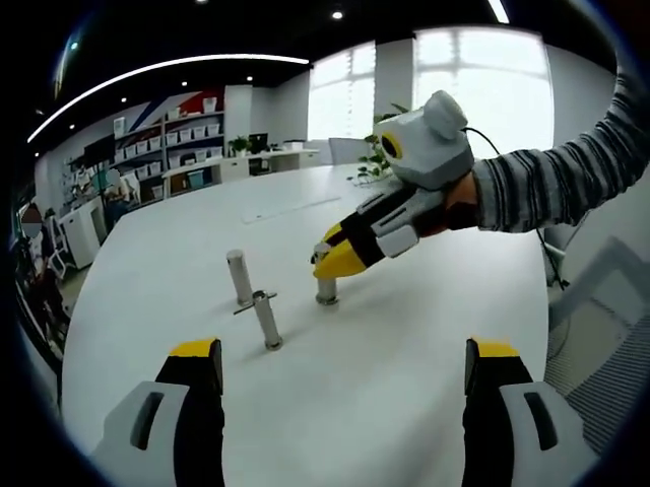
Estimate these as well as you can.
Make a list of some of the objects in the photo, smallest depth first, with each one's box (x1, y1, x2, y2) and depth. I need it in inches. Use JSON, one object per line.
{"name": "green potted plant", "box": [358, 103, 409, 181], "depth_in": 30.0}
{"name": "gray chair", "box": [329, 138, 372, 165], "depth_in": 55.5}
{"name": "green potted plant", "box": [229, 136, 251, 157], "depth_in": 107.7}
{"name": "white storage bin", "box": [166, 132, 179, 146], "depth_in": 123.4}
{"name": "white storage bin", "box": [180, 129, 192, 142], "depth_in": 130.7}
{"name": "white storage bin", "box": [202, 97, 217, 114], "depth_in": 134.0}
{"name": "white storage bin", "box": [192, 126, 206, 139], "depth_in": 138.0}
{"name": "white storage bin", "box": [207, 124, 220, 137], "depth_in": 147.3}
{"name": "white storage bin", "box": [195, 149, 208, 162], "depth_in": 148.2}

